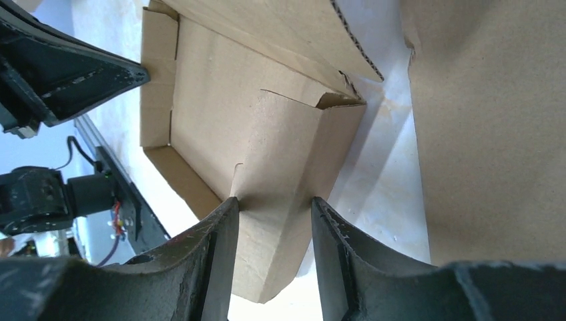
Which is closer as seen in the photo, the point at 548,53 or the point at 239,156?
the point at 548,53

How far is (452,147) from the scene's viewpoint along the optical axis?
0.377 feet

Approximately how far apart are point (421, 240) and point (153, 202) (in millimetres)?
347

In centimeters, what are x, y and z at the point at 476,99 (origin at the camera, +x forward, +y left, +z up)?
(10.6, -7.2, 2.3)

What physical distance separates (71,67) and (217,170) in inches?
5.38

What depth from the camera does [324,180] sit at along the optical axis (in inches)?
5.83

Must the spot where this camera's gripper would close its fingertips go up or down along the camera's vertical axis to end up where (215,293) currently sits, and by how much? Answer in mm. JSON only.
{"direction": "down", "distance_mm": 20}

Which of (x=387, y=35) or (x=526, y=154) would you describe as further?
(x=387, y=35)

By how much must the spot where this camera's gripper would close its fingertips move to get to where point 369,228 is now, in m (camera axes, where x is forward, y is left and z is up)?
(0.002, -0.049, -0.014)

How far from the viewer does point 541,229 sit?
99mm

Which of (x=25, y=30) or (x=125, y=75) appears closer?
(x=25, y=30)

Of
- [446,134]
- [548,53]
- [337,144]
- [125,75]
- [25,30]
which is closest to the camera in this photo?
[548,53]

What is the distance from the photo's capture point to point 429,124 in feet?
0.39

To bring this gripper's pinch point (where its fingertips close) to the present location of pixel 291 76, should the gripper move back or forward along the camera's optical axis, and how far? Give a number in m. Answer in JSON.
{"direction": "forward", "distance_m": 0.022}

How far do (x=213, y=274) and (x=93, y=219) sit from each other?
0.75 metres

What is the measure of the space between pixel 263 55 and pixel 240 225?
4.20 inches

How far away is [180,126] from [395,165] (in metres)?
0.22

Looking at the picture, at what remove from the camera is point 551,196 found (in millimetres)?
96

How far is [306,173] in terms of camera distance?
0.426ft

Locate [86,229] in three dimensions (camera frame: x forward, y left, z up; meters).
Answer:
(0.790, 0.544, -0.186)

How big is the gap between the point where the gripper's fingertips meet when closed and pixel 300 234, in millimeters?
26

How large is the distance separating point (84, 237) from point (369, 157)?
968mm

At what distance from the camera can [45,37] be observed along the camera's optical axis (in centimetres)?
20.3

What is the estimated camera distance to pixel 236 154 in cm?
22.3

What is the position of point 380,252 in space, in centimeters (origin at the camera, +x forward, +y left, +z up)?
(8.0, -2.7, -2.5)

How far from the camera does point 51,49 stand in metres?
0.21

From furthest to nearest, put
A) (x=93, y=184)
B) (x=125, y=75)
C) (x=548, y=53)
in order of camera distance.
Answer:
(x=93, y=184) > (x=125, y=75) > (x=548, y=53)
